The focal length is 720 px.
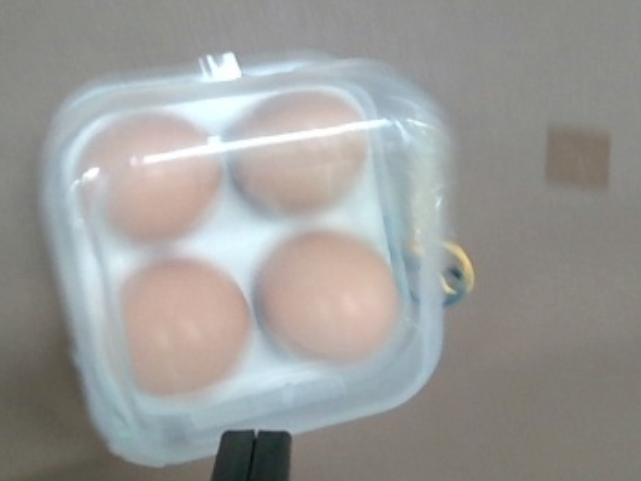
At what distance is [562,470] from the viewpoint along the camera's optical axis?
0.942 feet

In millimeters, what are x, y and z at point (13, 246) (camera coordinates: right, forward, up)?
(-99, 228, -2)

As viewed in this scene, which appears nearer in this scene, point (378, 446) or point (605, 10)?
point (378, 446)

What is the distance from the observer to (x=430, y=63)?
0.268 m

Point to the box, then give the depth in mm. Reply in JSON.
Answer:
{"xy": [91, 382], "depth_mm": 214}

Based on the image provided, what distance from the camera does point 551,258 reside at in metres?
0.284

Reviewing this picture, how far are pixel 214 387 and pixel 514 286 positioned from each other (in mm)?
130

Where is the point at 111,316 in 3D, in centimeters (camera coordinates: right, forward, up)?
(-6.2, 21.2, -2.2)

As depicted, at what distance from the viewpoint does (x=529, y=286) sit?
0.282 metres

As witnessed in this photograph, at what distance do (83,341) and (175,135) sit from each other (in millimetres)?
68

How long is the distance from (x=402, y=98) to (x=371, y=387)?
0.106 metres

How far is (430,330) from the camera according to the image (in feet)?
0.878

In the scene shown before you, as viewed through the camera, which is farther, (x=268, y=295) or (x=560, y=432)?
(x=560, y=432)

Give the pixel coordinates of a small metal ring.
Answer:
(457,273)

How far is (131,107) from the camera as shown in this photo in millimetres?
221

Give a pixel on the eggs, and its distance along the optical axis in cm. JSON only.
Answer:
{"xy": [326, 295], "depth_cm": 21.1}

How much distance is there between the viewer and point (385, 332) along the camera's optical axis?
219 millimetres

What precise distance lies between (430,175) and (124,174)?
117 millimetres

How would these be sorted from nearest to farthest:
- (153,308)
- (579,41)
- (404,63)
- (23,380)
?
1. (153,308)
2. (23,380)
3. (404,63)
4. (579,41)

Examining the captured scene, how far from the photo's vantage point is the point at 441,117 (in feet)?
0.885
